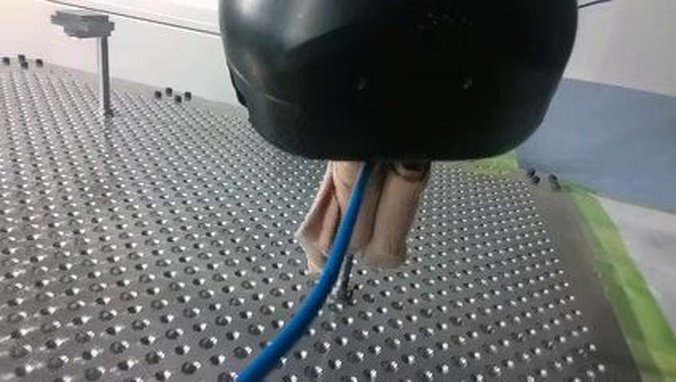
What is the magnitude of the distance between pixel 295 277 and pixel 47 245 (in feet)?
0.545

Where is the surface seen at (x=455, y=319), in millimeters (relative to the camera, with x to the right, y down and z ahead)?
(76, 77, 328)

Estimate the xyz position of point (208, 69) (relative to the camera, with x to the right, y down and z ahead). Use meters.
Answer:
(-0.317, -0.321, 1.138)

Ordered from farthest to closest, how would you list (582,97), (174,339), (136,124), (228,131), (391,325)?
(582,97)
(228,131)
(136,124)
(391,325)
(174,339)

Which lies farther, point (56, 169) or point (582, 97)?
point (582, 97)

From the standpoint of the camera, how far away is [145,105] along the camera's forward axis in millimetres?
641

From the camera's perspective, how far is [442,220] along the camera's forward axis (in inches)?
18.59

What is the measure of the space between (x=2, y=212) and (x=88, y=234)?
0.229 feet

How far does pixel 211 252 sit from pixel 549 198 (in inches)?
16.46

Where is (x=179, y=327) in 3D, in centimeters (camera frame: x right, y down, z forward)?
(-9.3, 6.9, 27.6)

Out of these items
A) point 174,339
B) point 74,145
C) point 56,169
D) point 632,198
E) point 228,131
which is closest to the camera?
point 174,339

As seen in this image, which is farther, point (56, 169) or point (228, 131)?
point (228, 131)

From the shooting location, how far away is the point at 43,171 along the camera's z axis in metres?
0.422

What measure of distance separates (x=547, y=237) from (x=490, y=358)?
21.8 cm

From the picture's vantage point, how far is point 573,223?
52.1cm

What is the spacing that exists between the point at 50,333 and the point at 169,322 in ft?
0.194

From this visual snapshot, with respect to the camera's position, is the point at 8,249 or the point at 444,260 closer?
the point at 8,249

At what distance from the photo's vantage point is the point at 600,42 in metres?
1.194

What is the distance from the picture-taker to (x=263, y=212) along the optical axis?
0.421 m

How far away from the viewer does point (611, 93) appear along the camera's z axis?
40.06 inches

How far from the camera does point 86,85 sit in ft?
2.242

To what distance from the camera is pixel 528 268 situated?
411 mm

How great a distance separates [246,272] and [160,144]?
0.260m
